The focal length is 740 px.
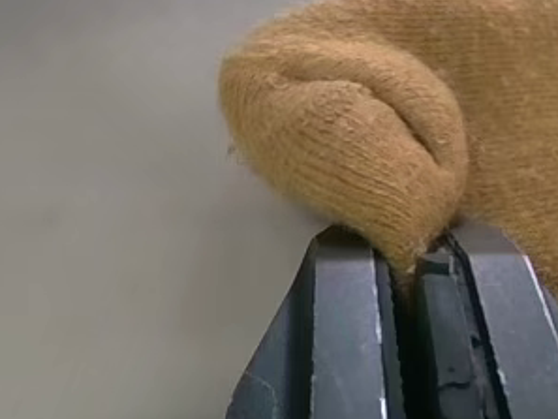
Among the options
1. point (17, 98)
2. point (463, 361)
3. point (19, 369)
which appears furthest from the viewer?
point (17, 98)

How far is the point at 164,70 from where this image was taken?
13.3 centimetres

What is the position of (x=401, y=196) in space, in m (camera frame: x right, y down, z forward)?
(0.014, -0.002, 0.087)

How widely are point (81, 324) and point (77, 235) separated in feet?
0.049

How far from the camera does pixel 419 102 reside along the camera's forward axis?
0.326 ft

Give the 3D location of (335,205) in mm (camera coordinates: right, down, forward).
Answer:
(7, 0, 91)

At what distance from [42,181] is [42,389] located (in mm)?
35

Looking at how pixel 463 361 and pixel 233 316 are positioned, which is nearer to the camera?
pixel 463 361

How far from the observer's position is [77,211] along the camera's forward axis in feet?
0.379

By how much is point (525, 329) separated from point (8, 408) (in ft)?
0.218

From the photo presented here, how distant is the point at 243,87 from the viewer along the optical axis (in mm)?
105

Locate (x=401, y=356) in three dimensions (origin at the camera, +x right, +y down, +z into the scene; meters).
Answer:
(0.013, 0.015, 0.079)

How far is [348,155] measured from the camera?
0.298 feet

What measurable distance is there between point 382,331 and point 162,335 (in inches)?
1.61

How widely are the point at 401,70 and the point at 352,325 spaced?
4.6cm

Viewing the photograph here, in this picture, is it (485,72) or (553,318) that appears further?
(485,72)

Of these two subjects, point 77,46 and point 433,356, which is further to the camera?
point 77,46

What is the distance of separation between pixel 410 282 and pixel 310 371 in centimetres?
2.0

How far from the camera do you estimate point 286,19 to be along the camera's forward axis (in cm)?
11.3

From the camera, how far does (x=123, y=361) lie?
101mm

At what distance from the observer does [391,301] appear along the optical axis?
76 millimetres

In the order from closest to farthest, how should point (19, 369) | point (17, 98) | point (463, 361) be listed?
point (463, 361), point (19, 369), point (17, 98)

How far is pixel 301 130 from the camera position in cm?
9.5
